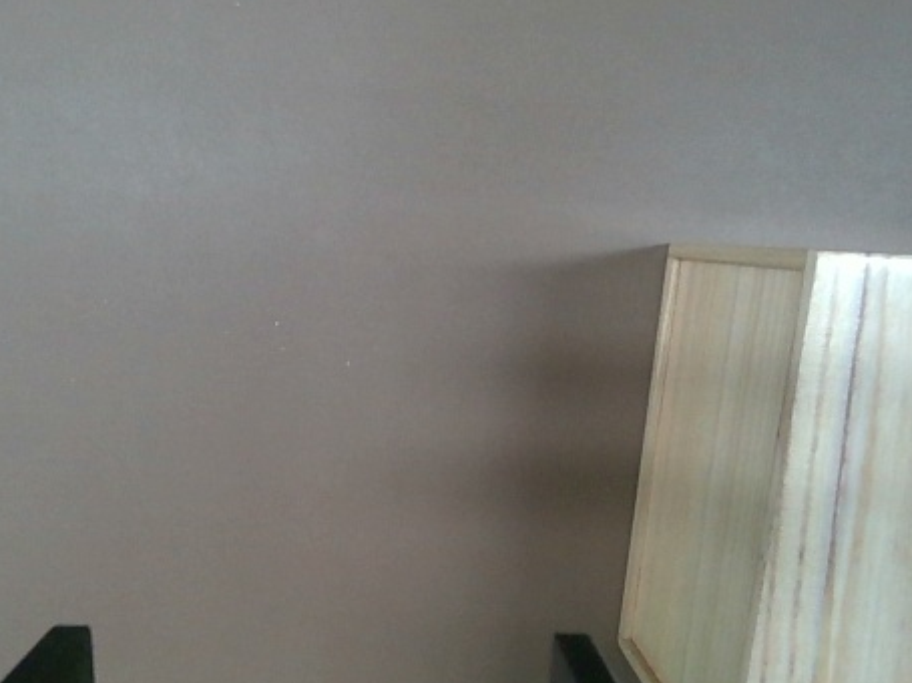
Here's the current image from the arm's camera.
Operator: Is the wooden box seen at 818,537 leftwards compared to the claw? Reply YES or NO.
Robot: NO
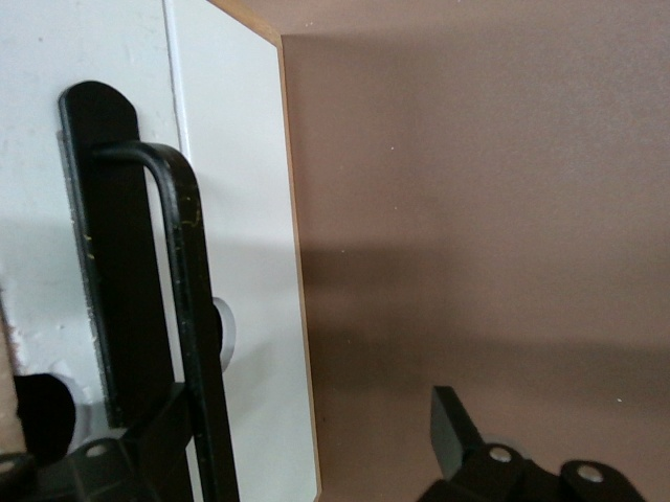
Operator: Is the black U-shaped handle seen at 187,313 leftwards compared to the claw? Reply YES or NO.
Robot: YES
